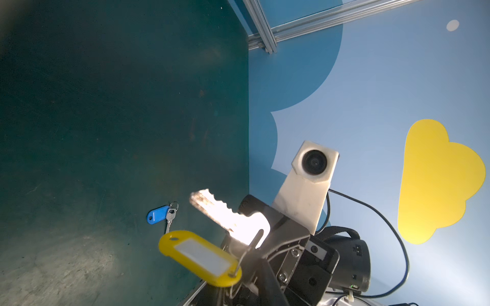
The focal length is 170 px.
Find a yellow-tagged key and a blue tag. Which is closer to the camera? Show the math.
Yellow-tagged key: pixel (205, 259), depth ~ 8.3 cm
Blue tag: pixel (157, 215), depth ~ 30.0 cm
Comparison: 8.3 < 30.0
Closer to the camera: yellow-tagged key
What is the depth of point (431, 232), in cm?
52.0
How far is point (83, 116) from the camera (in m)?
0.204
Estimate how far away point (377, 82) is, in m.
0.541
